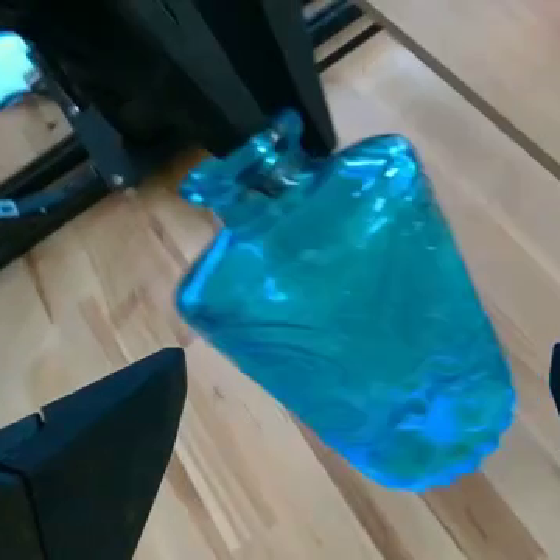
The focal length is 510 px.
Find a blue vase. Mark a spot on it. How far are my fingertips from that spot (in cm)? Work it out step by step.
Where the fingertips would meet: at (371, 366), depth ≈ 10.9 cm
Blue vase: at (350, 311), depth ≈ 9.9 cm
Forward = object depth - fingertip depth = 9.9 - 10.9 = -1.0 cm
Right of the fingertips ≈ -0.5 cm
Down from the fingertips ≈ -1.2 cm
Total distance = √(forward² + right² + down²) = √((-1.0)² + (-0.5)² + (-1.2)²) = 1.6 cm
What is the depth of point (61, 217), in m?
0.48
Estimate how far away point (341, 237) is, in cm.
9.9
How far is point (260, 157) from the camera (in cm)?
11.1
